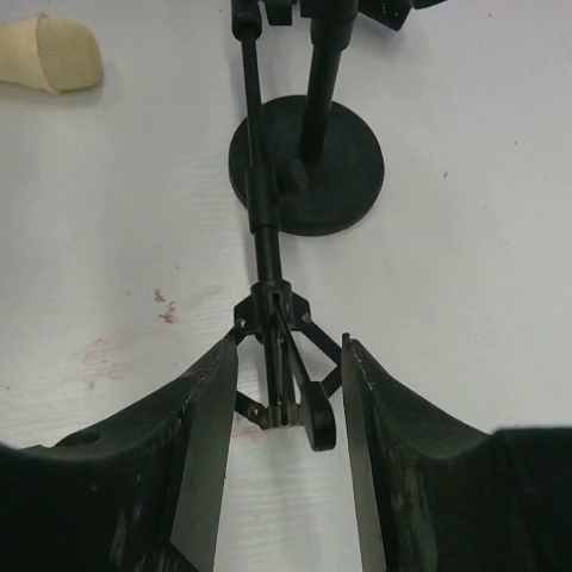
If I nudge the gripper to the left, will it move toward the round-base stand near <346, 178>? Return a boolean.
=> false
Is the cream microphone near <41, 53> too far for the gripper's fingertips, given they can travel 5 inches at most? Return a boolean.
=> true
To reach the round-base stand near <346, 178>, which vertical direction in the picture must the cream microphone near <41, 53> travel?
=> down
